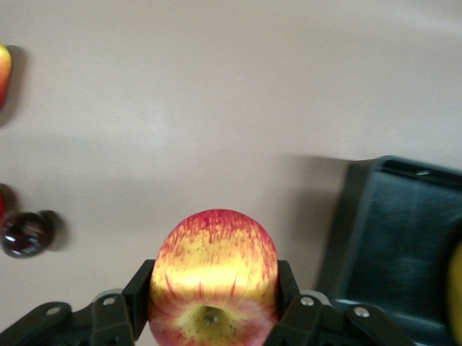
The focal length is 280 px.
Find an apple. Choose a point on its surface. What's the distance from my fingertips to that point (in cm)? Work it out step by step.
Where the fingertips would meet: pixel (215, 281), depth ≈ 16.4 cm
Apple: pixel (214, 287), depth ≈ 11.6 cm
Forward = object depth - fingertip depth = 11.6 - 16.4 = -4.8 cm
Right of the fingertips ≈ 0.2 cm
Down from the fingertips ≈ -1.6 cm
Straight-line distance = sqrt(forward^2 + right^2 + down^2) = sqrt((-4.8)^2 + 0.2^2 + (-1.6)^2) = 5.1 cm
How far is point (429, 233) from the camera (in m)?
0.351
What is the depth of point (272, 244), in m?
0.148
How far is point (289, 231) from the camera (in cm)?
36.9
